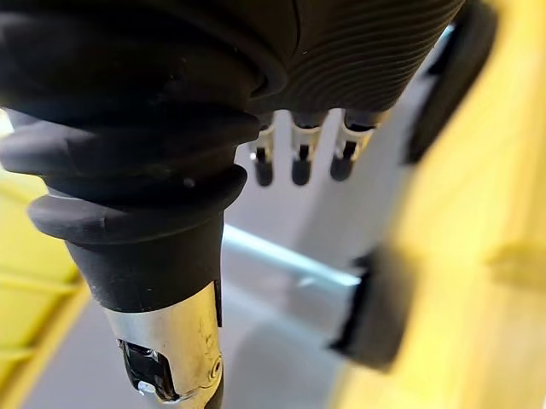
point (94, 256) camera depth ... 6 centimeters
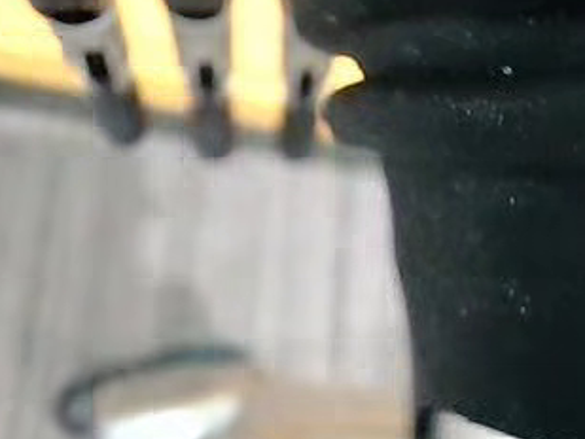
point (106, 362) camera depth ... 52 centimeters
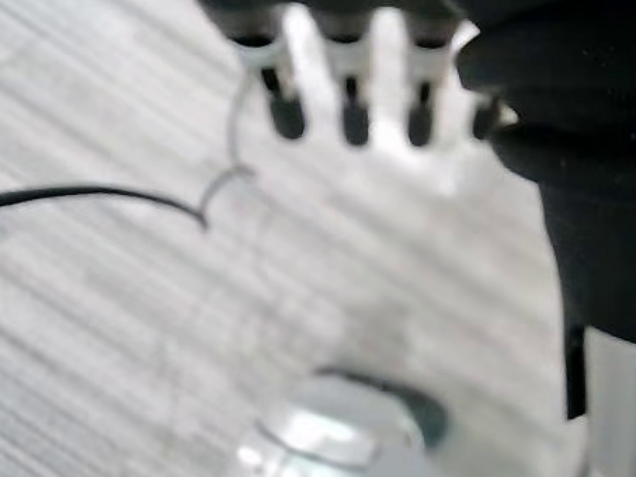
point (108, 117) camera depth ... 63 centimeters
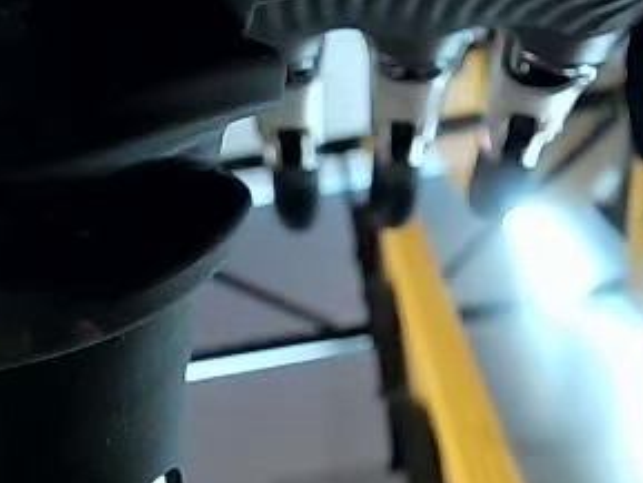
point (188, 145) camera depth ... 7 centimeters
